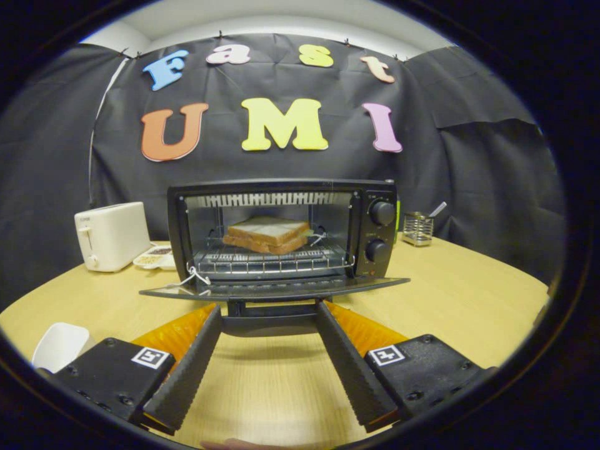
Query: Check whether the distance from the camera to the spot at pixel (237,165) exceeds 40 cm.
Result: Yes
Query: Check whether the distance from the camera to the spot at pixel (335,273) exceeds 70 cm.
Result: No
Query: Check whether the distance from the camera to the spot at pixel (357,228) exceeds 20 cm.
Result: Yes
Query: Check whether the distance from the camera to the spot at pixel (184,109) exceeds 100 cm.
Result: No
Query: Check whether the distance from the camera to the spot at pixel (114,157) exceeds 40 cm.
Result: Yes
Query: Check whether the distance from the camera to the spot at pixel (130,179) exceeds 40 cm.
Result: Yes
